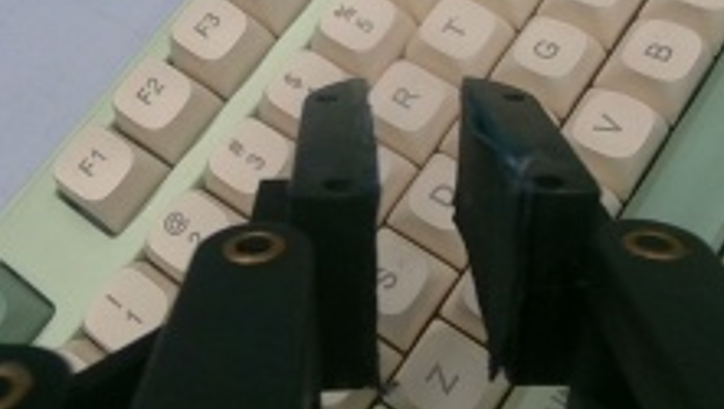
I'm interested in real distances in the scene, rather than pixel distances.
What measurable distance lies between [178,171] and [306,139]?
6.5cm

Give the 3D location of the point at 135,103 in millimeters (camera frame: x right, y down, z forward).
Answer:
(-48, -22, 151)

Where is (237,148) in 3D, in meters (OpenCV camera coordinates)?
(-0.025, -0.011, 0.144)

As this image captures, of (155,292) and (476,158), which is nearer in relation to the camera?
(476,158)

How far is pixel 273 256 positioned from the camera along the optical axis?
77mm

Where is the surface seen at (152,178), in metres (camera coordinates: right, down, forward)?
(-0.044, -0.006, 0.151)

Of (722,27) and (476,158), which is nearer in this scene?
(476,158)

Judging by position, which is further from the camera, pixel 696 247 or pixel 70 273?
pixel 70 273

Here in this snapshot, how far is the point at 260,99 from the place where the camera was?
6.08 inches

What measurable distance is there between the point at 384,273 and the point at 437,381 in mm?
22

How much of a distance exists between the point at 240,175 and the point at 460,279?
0.048 meters

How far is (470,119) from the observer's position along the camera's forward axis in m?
0.102

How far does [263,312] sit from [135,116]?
94 mm

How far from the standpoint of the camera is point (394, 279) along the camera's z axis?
13.1 cm

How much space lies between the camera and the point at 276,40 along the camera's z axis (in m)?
0.161

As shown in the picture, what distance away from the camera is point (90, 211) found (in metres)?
0.150

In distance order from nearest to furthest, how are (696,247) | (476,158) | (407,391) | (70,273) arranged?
(696,247) < (476,158) < (407,391) < (70,273)

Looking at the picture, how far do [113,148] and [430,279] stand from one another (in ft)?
0.233

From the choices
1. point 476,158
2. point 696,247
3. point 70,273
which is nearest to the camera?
point 696,247

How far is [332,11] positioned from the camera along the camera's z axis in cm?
15.2

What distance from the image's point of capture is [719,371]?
2.36 inches

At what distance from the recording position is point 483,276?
0.097 metres

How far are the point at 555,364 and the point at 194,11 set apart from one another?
0.110 metres
